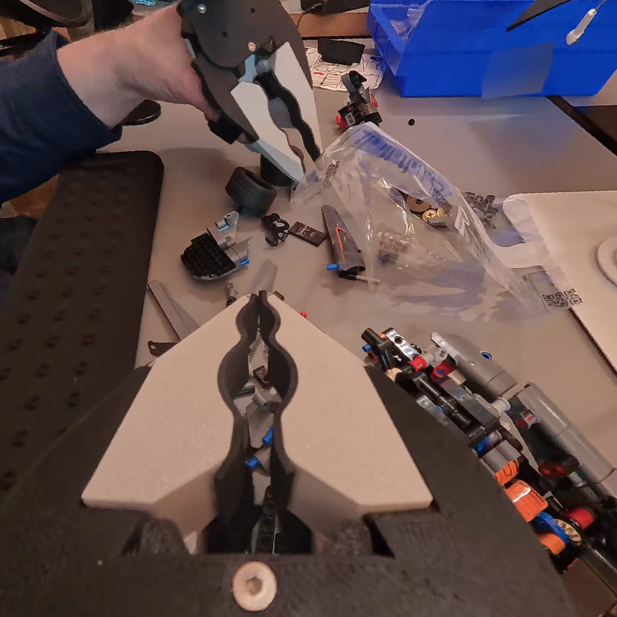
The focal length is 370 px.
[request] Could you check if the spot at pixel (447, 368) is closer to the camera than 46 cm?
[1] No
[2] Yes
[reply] 2
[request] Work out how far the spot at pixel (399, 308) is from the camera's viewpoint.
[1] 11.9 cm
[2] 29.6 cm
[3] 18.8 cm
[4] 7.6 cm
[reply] 2
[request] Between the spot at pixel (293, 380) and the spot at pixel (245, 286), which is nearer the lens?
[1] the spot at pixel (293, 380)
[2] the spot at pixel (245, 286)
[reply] 1
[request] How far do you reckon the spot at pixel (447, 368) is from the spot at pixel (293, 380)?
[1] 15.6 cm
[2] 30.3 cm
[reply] 1
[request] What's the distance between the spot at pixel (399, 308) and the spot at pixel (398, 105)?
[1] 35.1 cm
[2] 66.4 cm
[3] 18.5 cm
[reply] 1
